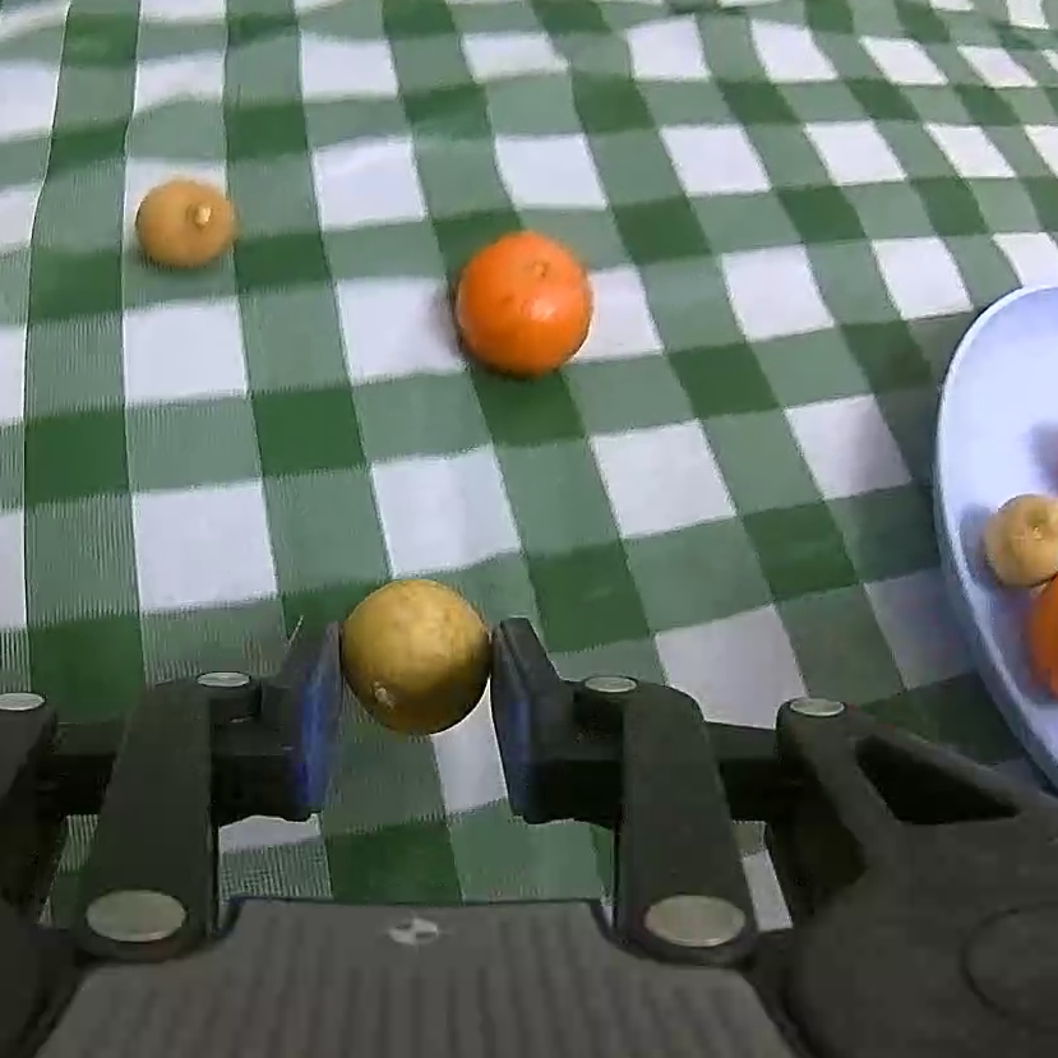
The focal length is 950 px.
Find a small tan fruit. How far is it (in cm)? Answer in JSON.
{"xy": [184, 223], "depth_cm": 25.4}
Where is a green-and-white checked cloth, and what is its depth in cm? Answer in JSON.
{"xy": [318, 68], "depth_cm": 31.9}
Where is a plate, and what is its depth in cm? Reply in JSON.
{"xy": [1010, 375], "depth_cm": 25.8}
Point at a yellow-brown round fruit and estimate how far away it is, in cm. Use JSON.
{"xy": [415, 652], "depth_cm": 14.3}
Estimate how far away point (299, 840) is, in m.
0.185
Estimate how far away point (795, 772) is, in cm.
8.6
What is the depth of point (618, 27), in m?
0.349
